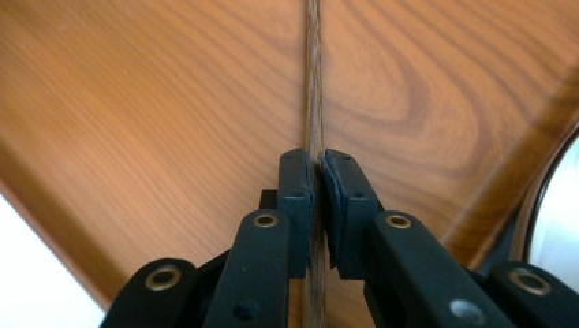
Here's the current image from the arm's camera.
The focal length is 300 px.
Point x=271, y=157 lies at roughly 4.6 in from the camera.
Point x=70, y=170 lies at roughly 4.4 in from the camera.
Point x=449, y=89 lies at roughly 5.0 in from the camera.
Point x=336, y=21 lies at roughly 5.3 in from the camera.
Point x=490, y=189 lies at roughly 4.6 in from the camera.
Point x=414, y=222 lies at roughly 2.8 in from the camera.
